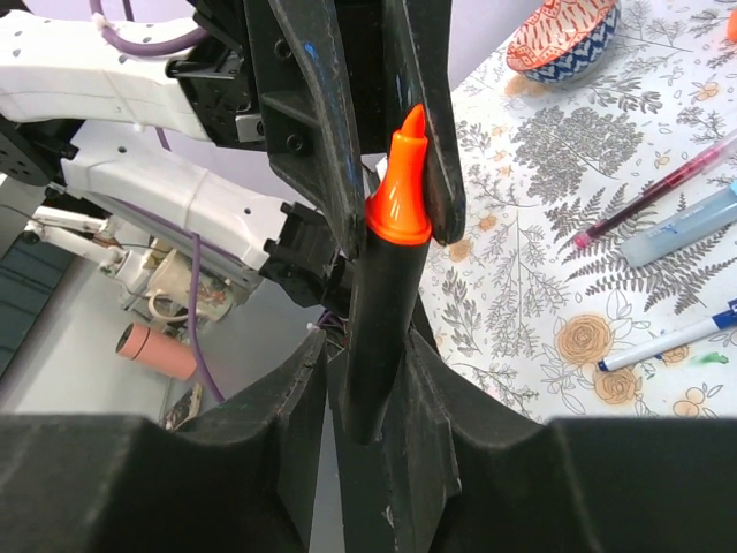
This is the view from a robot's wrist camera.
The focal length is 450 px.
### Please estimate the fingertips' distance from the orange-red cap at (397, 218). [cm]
5.8 cm

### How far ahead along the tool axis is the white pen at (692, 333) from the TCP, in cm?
7.0 cm

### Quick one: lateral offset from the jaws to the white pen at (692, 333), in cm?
Right by 19.7 cm

